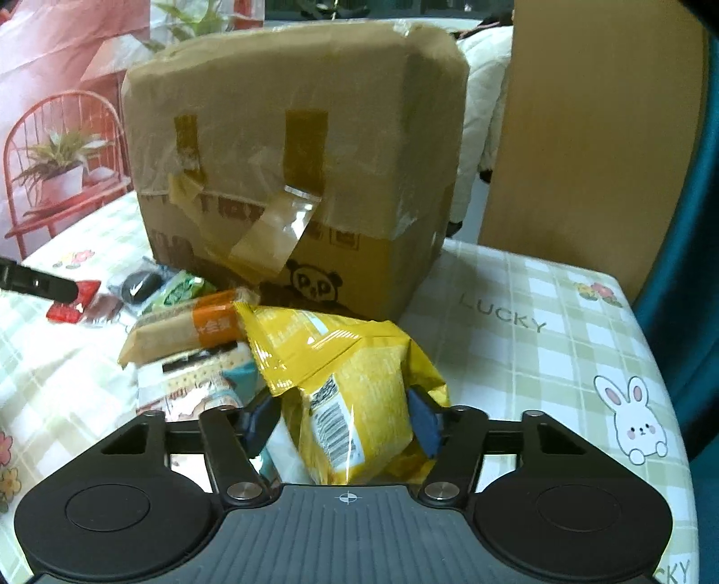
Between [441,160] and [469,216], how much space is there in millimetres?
677

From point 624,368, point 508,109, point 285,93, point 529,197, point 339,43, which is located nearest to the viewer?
point 339,43

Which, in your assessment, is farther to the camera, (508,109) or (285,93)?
(508,109)

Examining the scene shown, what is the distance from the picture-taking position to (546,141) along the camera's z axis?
0.43 metres

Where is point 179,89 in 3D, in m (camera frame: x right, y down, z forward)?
(-0.132, -0.175, 0.195)

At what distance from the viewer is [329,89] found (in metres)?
0.16

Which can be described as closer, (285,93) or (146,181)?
(285,93)

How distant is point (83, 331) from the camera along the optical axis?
0.914 ft

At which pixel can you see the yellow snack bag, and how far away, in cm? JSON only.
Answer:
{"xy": [345, 381], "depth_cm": 11.6}

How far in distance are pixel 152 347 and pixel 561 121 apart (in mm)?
614

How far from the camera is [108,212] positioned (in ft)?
1.70

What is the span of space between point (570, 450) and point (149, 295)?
0.36 metres

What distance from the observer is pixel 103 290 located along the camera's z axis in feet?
1.09

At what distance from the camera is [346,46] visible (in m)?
0.14

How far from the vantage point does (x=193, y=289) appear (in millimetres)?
307

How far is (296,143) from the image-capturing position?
0.628 feet

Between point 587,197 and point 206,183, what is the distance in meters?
0.54

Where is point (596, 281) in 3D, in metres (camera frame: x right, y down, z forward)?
(0.364, -0.049, 0.398)
